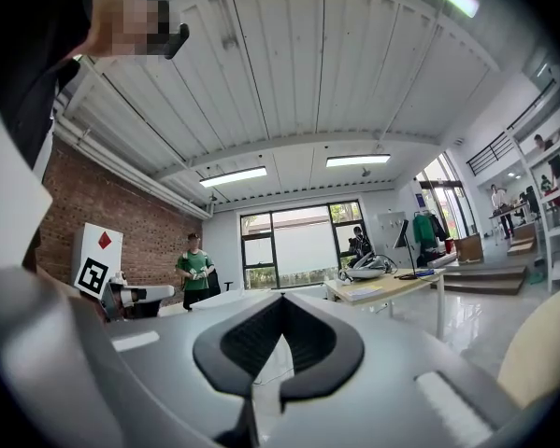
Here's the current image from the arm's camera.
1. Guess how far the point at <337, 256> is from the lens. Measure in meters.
Roughly 3.467 m
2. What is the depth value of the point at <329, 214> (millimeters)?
Roughly 3787 mm
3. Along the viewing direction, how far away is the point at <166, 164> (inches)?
Roughly 81.3 in
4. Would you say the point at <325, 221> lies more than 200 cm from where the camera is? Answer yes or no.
Yes
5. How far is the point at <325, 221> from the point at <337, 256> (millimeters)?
Roughly 983 mm
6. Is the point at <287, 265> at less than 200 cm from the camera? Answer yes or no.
No
